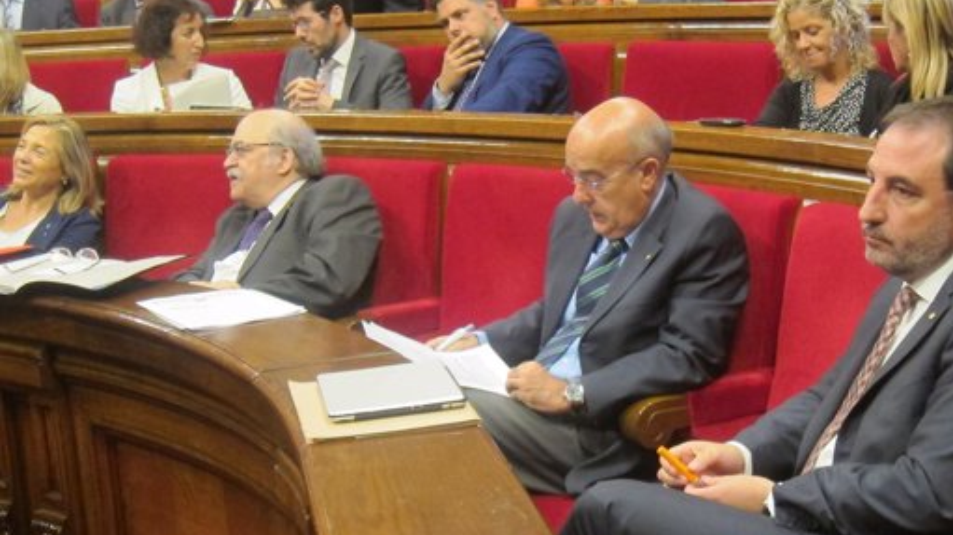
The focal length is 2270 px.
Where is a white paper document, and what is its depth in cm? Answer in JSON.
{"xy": [220, 308], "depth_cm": 459.4}
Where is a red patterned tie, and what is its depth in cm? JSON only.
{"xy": [864, 373], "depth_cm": 405.5}
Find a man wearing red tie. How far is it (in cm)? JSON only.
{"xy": [860, 461], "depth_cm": 389.8}
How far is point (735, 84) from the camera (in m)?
6.43
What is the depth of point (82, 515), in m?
4.76
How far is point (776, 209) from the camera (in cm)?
471.6
